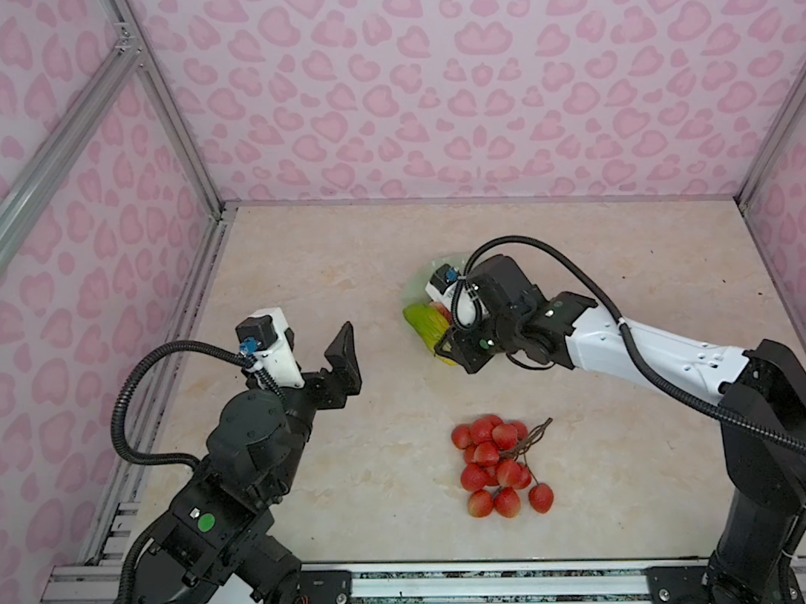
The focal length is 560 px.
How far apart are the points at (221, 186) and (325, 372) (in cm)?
78.4
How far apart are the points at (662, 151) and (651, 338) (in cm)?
72.7
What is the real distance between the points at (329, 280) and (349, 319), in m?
0.102
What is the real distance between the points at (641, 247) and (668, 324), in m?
0.189
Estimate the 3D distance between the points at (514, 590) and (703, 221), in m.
0.834
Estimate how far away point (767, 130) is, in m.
1.136
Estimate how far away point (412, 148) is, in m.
1.158
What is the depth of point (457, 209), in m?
1.226
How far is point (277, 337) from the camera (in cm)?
59.9
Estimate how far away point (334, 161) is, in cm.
118.3
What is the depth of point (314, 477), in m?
0.869
